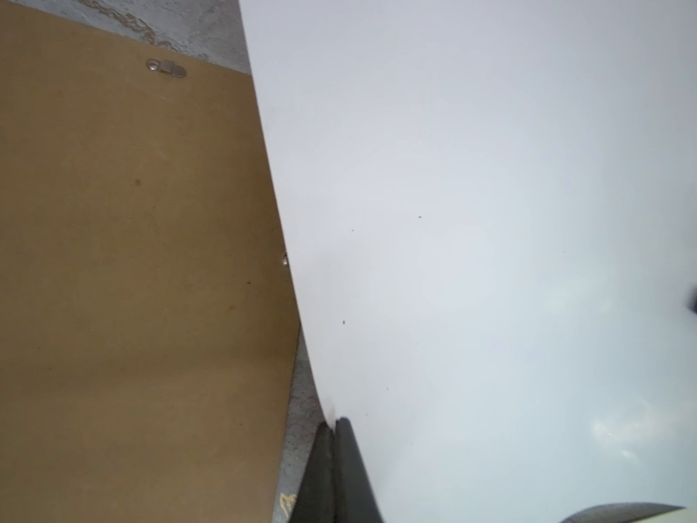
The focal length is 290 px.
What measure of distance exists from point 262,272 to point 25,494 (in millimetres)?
149

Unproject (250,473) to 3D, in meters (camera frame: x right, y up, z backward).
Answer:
(-0.054, -0.109, -0.157)

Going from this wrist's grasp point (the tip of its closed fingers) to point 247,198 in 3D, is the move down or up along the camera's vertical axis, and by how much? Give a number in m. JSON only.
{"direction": "up", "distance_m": 0.090}

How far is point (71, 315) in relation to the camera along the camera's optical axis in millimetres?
146

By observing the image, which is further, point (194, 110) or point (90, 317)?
point (194, 110)

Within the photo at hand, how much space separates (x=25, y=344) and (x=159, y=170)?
0.355 ft

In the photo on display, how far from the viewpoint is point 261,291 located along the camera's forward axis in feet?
0.57

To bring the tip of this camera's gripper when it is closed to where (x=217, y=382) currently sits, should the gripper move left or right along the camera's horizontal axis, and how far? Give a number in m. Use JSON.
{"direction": "left", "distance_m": 0.068}

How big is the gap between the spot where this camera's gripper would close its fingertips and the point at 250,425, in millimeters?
90

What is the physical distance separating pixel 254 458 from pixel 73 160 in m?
0.19

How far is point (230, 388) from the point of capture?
0.16 metres

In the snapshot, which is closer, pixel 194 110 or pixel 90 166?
pixel 90 166

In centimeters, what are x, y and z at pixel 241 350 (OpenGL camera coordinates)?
(-6.2, -4.8, -16.6)

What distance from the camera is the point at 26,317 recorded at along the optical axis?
0.14 metres

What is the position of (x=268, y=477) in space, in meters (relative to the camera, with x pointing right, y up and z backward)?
(-0.045, -0.113, -0.159)

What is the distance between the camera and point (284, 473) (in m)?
0.16

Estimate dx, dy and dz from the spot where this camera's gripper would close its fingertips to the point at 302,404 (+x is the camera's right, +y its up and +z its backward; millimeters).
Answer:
(-22, -26, -80)

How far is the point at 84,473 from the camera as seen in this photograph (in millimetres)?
137

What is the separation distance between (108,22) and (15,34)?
0.160ft

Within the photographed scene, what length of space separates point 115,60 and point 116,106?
1.16 inches

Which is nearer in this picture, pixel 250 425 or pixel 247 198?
pixel 250 425

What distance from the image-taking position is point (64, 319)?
145 millimetres

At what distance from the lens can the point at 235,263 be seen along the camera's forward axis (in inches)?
6.84

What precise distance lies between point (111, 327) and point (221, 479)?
0.10 meters

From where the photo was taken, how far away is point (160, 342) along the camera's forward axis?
0.509 feet
